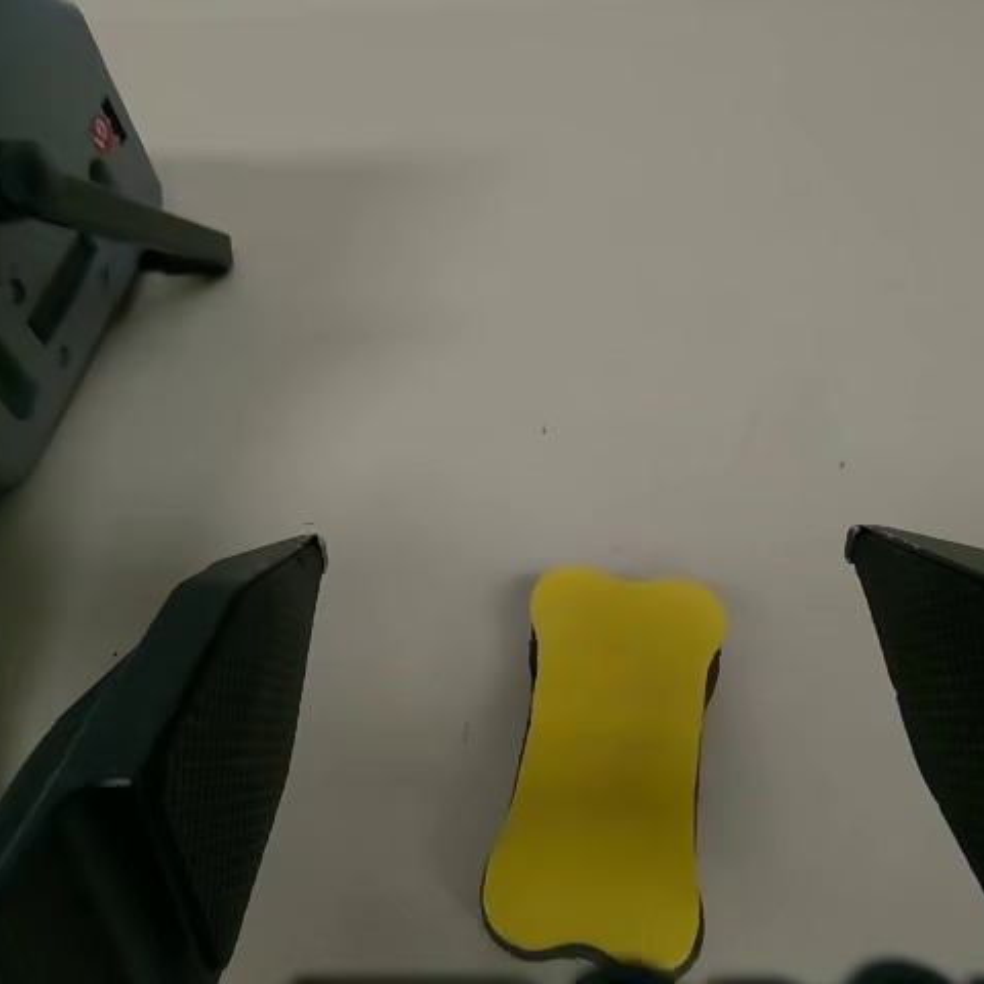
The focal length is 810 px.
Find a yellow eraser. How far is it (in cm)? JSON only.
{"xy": [607, 823], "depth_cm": 14.2}
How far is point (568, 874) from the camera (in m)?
0.14
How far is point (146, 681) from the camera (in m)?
0.07
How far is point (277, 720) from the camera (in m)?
0.09
